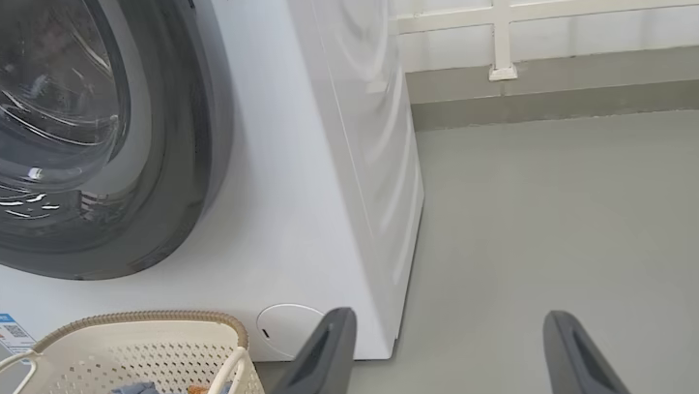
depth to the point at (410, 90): 1.262 meters.
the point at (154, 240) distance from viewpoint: 0.501 meters.
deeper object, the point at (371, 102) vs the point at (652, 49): The point at (652, 49).
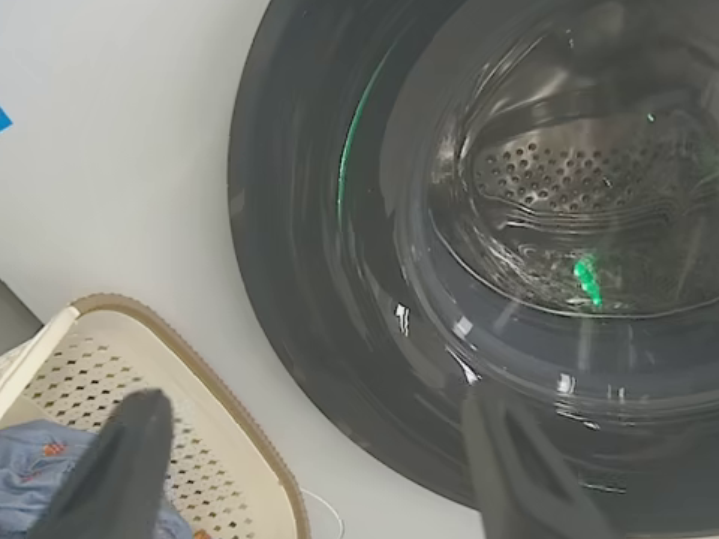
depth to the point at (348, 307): 0.463 meters.
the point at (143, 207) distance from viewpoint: 0.478 meters.
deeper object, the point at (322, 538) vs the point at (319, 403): The point at (322, 538).
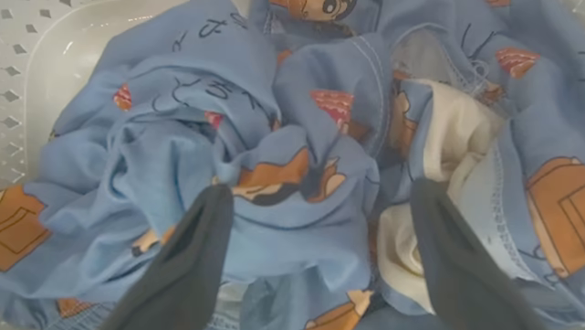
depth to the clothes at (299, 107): 0.144 meters.
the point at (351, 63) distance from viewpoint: 0.172 meters.
